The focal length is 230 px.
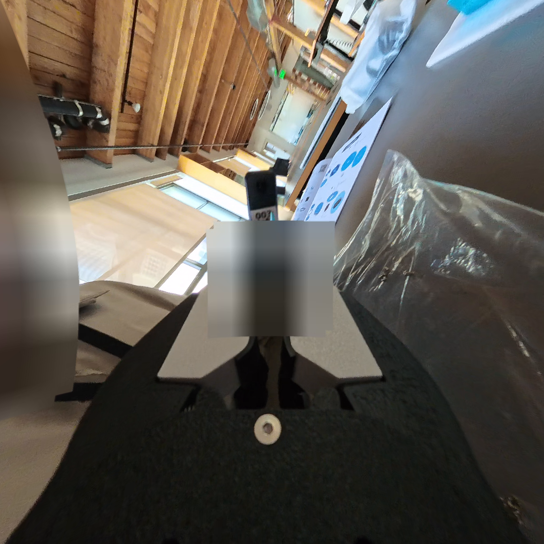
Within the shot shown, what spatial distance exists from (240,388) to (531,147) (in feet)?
1.142

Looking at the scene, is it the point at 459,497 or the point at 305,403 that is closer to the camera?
the point at 459,497

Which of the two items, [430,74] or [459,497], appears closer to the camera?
[459,497]

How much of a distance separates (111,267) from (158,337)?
2.572m

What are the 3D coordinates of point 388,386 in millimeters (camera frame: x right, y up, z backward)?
(31, -31, -62)

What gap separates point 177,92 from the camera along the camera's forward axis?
430.0 centimetres

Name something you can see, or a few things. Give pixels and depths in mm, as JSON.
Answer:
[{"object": "printed sheet", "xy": [347, 182], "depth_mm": 373}]

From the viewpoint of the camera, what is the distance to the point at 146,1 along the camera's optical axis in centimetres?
315.4

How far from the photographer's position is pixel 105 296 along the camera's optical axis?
1.242 feet

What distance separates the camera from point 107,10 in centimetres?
256.9

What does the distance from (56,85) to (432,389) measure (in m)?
4.037

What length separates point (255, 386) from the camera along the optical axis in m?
0.322

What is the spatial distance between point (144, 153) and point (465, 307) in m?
5.483

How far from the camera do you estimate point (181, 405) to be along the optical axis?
0.189 ft

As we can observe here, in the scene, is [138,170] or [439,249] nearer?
[439,249]

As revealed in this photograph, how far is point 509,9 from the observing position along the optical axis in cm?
17.6

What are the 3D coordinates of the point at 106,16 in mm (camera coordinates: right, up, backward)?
(-1881, 2907, -2597)

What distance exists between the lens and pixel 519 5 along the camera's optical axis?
166 mm
